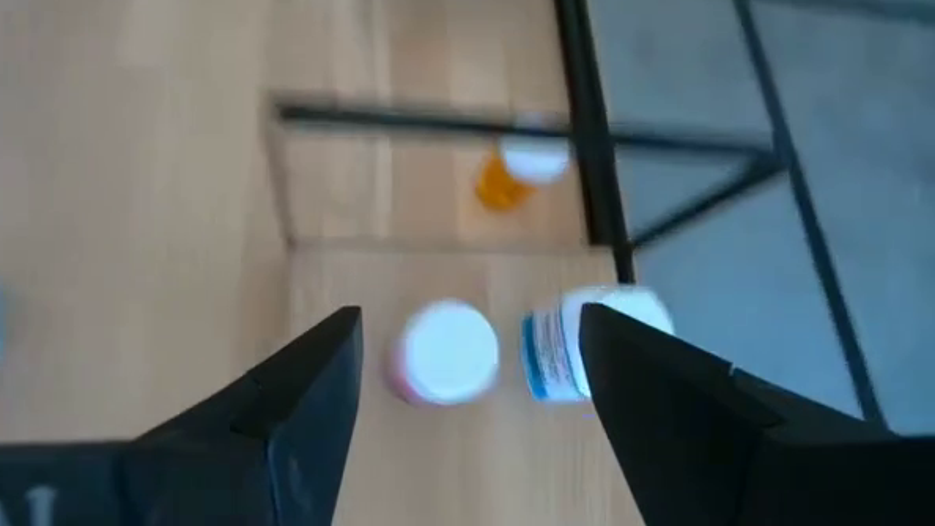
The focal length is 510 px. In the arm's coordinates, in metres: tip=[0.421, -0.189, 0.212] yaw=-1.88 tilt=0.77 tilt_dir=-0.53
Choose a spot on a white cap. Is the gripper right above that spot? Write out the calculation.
White cap: pixel (450, 339)
Where the gripper would land: (406, 384)
Error right in the image ≈ 0.015 m
Error up in the image ≈ 0.016 m
Image right, in the arm's axes = (cos(yaw), sin(yaw)) = (cos(-1.88), sin(-1.88)) = (-0.304, -0.953)
Image up, in the arm's axes = (-sin(yaw), cos(yaw)) = (0.953, -0.304)
Move = error right × image right + error up × image up = 0.015 × (-0.304, -0.953) + 0.016 × (0.953, -0.304) = (0.011, -0.019) m
Goal = tip + move = (0.421, -0.189) + (0.011, -0.019) = (0.432, -0.208) m
Length of the move = √(0.011² + (-0.019)²) = 0.022 m
Lined up (within 0.02 m)? 0.022 ≥ 0.02, so no
